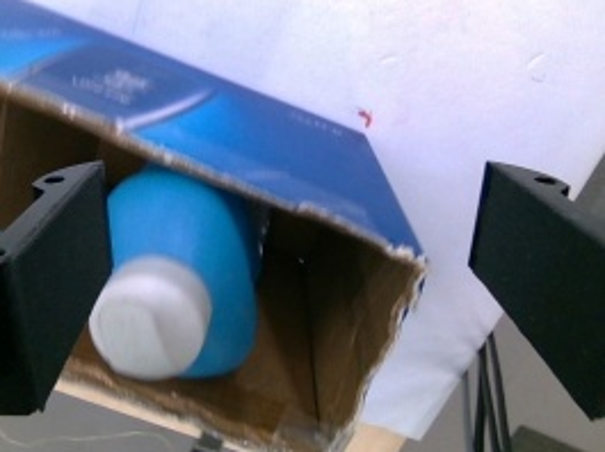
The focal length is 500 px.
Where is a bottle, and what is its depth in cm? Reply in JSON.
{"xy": [206, 238], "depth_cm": 15.3}
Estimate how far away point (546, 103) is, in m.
0.297
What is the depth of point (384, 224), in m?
0.165
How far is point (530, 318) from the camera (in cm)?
8.9
